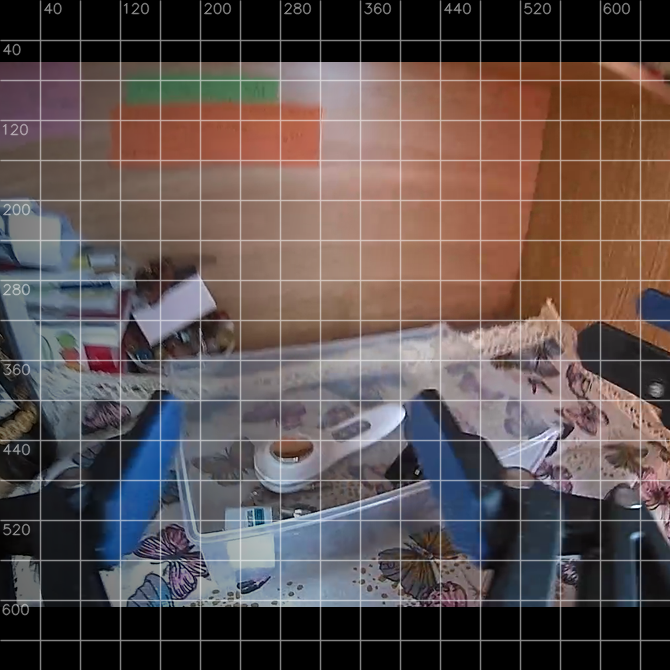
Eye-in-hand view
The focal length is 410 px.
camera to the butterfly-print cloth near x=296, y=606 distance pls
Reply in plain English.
I'd say 20.9 centimetres.

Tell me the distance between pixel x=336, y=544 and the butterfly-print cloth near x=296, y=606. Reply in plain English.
About 4.8 centimetres.

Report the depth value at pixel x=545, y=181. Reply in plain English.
Depth: 46.8 centimetres.

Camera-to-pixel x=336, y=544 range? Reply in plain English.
23.0 centimetres, roughly.

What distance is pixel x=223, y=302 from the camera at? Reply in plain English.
43.0 centimetres.

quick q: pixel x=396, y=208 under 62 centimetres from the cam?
yes

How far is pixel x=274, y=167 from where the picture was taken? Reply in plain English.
Close to 37.5 centimetres.

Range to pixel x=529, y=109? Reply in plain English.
Approximately 42.5 centimetres.

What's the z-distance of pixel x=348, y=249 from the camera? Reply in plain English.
Looks like 45.0 centimetres.

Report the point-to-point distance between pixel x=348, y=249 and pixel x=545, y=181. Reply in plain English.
Approximately 29.1 centimetres.

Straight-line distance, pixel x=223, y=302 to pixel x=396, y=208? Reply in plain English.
Roughly 22.0 centimetres in a straight line.

